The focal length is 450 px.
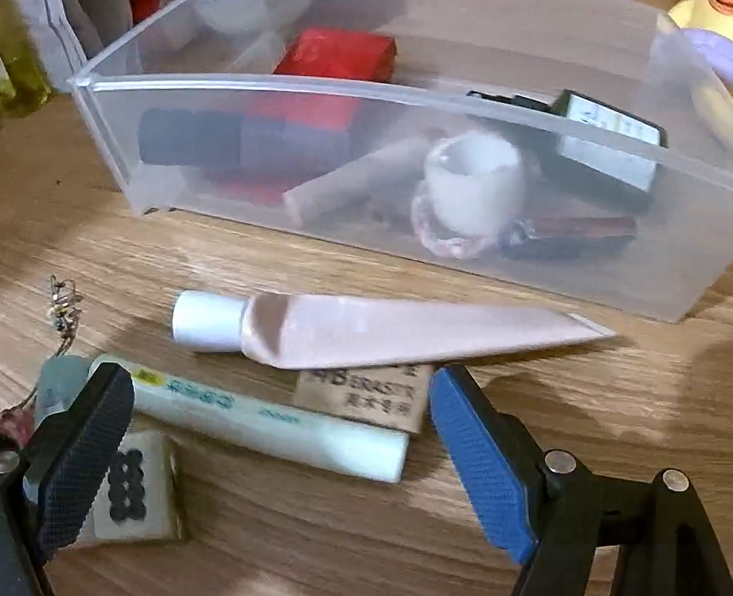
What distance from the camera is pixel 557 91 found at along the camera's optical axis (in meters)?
0.240

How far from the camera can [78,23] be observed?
213 millimetres

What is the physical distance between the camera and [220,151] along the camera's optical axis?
0.150 meters

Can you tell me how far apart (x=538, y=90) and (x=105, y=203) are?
0.866ft

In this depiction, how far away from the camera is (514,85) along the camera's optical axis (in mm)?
247

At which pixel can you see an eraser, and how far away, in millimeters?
[366, 390], 135 millimeters

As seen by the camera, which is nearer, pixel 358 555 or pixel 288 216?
pixel 358 555

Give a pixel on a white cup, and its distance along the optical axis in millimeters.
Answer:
[474,183], 132 millimeters

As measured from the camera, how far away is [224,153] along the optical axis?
151 mm

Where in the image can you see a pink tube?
[396, 328]

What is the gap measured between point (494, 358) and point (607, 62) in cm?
19.7

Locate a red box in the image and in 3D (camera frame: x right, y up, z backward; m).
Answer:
[333,53], at (-0.014, 0.134, -0.220)

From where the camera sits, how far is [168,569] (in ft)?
0.359

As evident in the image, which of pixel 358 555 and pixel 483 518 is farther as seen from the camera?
pixel 358 555

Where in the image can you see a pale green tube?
(273, 418)

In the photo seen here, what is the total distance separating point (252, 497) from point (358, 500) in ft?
0.106

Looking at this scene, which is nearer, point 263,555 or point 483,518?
point 483,518

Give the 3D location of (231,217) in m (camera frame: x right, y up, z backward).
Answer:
(-0.059, 0.035, -0.187)

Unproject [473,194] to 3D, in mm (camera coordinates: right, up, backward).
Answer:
(35, 32, -136)

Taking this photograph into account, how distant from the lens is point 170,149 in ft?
0.508

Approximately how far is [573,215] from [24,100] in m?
0.401

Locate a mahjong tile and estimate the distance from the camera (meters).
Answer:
[136, 487], 0.109 meters

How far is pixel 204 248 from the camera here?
183 millimetres
